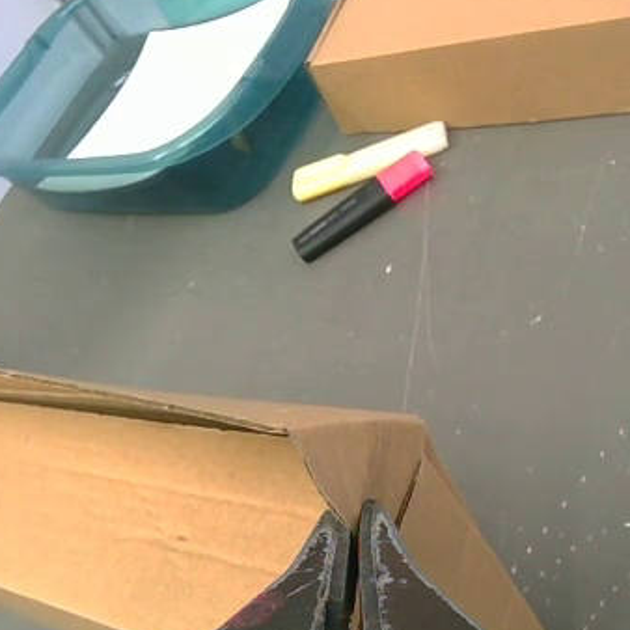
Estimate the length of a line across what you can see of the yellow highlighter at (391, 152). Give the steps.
True span ≈ 11.6 cm
Edge pixels: (293, 188), (445, 133)
Apparent span = sqrt((445 - 293)^2 + (188 - 133)^2) = 162 px
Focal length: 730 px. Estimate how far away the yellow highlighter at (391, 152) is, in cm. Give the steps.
Distance from the camera = focal length * true span / apparent span = 730 * 11.6 / 162 = 52.3 cm
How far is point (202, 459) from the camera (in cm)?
20.3
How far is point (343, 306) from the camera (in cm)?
47.2
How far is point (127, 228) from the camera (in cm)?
62.7
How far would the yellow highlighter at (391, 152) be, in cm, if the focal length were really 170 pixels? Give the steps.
Distance from the camera = focal length * true span / apparent span = 170 * 11.6 / 162 = 12.2 cm
